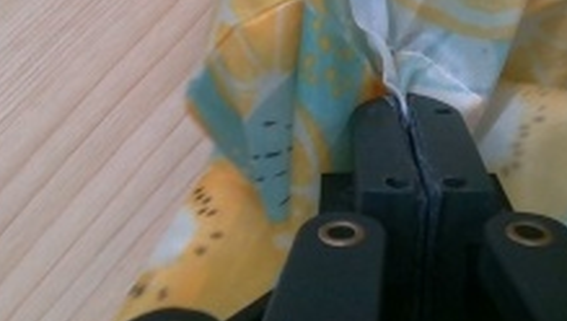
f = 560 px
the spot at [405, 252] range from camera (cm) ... 8.2
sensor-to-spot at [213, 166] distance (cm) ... 14.8
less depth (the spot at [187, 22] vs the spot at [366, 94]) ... spot at [366, 94]
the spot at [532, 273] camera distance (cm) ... 6.3
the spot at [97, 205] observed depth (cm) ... 15.9
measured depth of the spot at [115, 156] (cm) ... 16.1
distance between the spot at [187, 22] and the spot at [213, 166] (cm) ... 4.7
